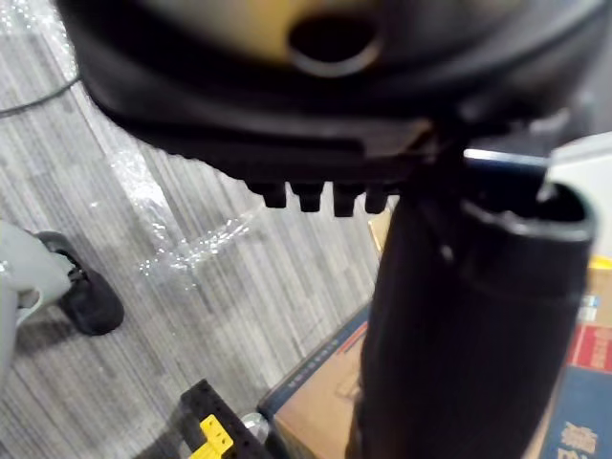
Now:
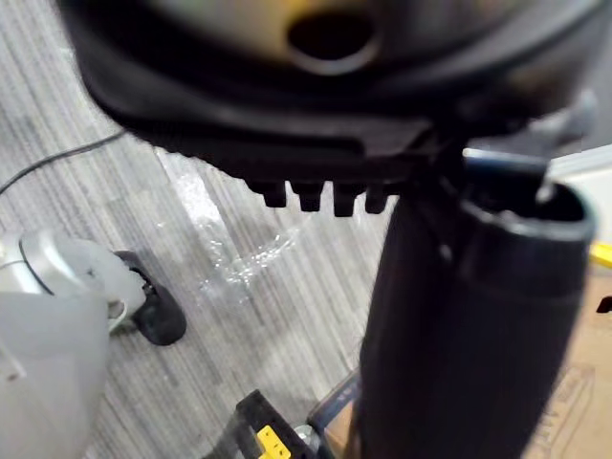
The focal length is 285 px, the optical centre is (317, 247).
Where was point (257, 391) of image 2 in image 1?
[204, 381]
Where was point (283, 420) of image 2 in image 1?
[229, 408]
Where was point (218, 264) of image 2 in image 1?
[161, 249]
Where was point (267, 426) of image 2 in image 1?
[211, 416]
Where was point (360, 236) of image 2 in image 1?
[316, 223]
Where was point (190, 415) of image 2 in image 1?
[129, 408]
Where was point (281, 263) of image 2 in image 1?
[233, 249]
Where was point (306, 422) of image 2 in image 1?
[256, 410]
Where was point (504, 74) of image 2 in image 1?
on the gripper
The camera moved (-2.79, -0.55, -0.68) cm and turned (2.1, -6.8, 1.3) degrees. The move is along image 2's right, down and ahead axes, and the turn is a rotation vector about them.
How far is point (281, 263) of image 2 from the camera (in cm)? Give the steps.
Match in image 1: (233, 249)
Lens distortion: small
Corrected for the turn = (233, 249) rotated by (-2.1, 6.8, -1.3) degrees = (269, 261)
Parallax in x = 269 - 281 = -12 px
Pixels from centre = 269 - 317 = -48 px
Depth = (focal length · move right - pixels from centre · move ahead) / parallax = (285 · (-2.79) - (-48) · (-0.68)) / (-12) = (-795.15 - 32.64) / (-12) = -827.79 / (-12) = 69.0 cm
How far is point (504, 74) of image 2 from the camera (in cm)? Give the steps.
Match in image 1: it moves with the camera, so can't triangulate
Estimated depth ≈ 4.2 cm
